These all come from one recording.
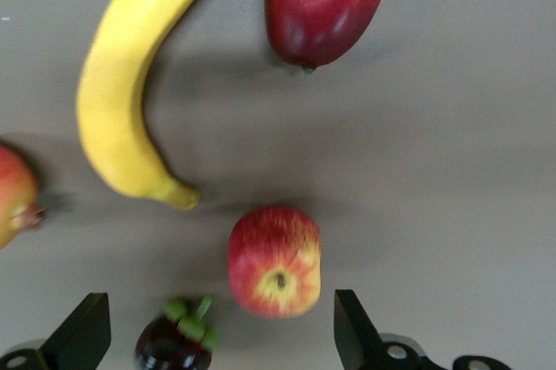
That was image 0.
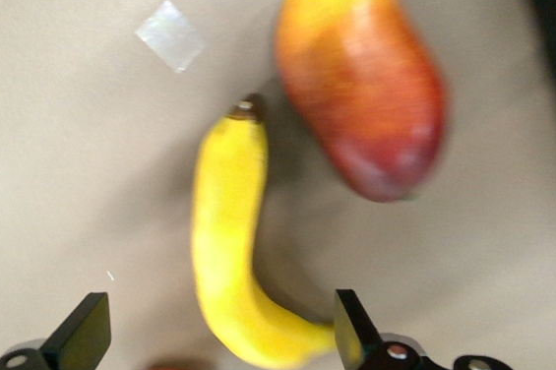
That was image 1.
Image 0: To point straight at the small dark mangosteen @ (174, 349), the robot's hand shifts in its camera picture down.
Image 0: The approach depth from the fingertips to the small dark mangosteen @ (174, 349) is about 12.0 centimetres.
